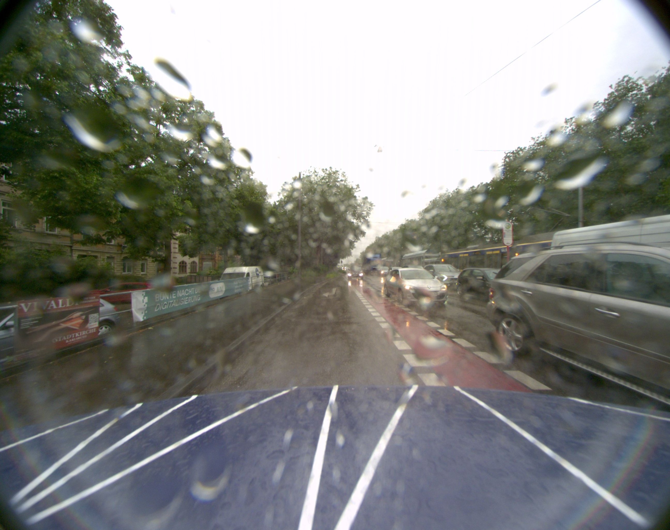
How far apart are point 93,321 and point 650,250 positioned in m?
10.7

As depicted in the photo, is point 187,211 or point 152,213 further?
point 187,211

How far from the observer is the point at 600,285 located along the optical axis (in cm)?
266

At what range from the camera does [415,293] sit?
29.0 feet

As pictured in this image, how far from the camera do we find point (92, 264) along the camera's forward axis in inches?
716

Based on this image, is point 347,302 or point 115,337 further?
point 347,302

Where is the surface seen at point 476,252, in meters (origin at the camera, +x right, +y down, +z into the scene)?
(12.26, -1.31, 20.67)

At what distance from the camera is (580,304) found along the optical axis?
2860 millimetres

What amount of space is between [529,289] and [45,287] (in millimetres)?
25141

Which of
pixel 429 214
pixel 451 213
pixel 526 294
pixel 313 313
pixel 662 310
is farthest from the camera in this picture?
pixel 429 214

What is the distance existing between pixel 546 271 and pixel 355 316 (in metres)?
5.35

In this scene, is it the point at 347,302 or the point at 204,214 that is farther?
the point at 204,214

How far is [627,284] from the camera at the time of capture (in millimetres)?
2566

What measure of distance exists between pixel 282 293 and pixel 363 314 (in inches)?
270

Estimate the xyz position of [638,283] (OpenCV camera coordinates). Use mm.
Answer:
(3191, 170, 2484)

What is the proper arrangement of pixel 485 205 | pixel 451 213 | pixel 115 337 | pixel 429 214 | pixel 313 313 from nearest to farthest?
1. pixel 115 337
2. pixel 313 313
3. pixel 485 205
4. pixel 451 213
5. pixel 429 214

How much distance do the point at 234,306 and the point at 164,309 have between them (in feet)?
10.4

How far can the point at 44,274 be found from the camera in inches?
606

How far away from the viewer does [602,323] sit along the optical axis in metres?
2.52

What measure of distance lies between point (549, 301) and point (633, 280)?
85cm

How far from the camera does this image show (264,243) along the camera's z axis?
3239 cm

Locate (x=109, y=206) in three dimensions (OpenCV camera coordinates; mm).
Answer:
(-7184, -1913, 7443)

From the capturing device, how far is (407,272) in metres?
10.5
